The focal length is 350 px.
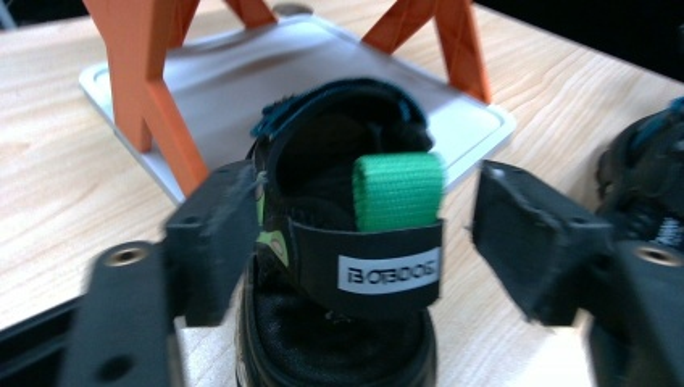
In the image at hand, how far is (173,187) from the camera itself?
0.196 metres

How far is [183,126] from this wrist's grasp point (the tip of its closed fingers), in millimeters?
81

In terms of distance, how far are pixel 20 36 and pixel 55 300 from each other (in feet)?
0.965

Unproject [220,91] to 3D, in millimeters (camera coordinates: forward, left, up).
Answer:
(271, 95, 80)

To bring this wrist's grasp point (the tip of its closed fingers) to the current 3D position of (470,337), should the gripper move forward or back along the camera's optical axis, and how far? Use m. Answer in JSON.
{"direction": "forward", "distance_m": 0.060}

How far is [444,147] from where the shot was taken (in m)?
0.249

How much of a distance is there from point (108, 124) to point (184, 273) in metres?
0.228

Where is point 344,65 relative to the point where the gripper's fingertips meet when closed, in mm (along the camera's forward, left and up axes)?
(211, 3, 113)

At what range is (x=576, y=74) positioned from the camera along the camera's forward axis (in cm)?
38.4

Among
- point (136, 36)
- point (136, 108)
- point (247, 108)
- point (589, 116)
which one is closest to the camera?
point (136, 36)

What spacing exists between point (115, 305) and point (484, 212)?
8.8cm

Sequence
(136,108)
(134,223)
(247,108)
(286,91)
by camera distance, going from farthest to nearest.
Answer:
(286,91)
(247,108)
(134,223)
(136,108)

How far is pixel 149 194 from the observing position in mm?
207

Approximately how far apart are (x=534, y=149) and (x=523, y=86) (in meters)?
0.108

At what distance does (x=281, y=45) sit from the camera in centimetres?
33.4

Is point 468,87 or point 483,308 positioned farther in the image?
point 468,87

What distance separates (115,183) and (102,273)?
0.573ft

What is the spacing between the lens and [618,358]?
62 millimetres

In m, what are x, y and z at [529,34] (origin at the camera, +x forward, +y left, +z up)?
(0.454, -0.245, 0.208)

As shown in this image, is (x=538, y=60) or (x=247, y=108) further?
(x=538, y=60)

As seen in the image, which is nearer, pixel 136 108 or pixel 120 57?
pixel 120 57

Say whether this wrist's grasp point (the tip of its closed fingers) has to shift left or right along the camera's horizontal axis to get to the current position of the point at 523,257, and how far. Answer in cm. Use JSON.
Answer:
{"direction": "right", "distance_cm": 3.7}

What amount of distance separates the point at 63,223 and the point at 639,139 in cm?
36.2

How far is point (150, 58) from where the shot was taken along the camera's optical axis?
0.127 meters

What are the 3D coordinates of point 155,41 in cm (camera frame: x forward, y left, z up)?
(12.1, 6.5, 5.3)

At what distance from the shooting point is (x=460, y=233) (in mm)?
212

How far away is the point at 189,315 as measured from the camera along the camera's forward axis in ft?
0.246
